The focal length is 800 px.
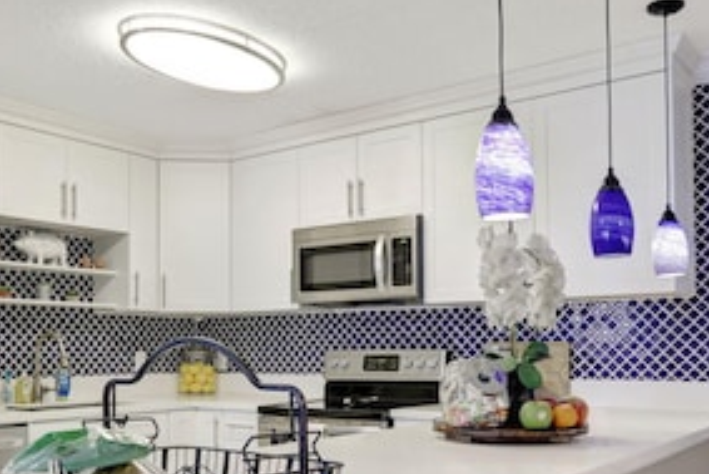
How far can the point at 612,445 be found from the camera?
1967 mm

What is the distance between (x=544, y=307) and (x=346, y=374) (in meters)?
2.58

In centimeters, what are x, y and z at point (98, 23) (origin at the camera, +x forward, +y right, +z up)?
(299, -94, 77)

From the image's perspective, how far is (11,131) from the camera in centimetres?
387

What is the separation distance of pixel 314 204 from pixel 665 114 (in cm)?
179

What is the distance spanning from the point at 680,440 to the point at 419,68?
78.3 inches

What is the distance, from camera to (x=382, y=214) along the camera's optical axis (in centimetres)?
407

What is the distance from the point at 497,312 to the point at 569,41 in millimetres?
1676

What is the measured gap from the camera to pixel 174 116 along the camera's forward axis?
419 centimetres

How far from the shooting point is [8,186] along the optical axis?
3828mm

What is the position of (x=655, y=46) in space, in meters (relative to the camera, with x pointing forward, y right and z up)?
(3.30, 1.17, 0.73)

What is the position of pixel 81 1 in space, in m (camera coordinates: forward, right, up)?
(2.80, -0.94, 0.79)

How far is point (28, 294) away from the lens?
13.7 ft

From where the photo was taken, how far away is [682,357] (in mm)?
3477

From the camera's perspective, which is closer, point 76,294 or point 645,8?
point 645,8

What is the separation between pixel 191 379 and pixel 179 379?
119mm

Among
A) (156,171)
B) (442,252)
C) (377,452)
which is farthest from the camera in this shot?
(156,171)

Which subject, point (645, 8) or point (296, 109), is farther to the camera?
point (296, 109)

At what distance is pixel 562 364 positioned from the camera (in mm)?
2254

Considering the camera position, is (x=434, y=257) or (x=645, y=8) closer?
(x=645, y=8)

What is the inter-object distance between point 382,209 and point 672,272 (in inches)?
60.0

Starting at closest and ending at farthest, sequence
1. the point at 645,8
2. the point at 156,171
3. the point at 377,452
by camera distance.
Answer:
1. the point at 377,452
2. the point at 645,8
3. the point at 156,171

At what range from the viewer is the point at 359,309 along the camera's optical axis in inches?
170
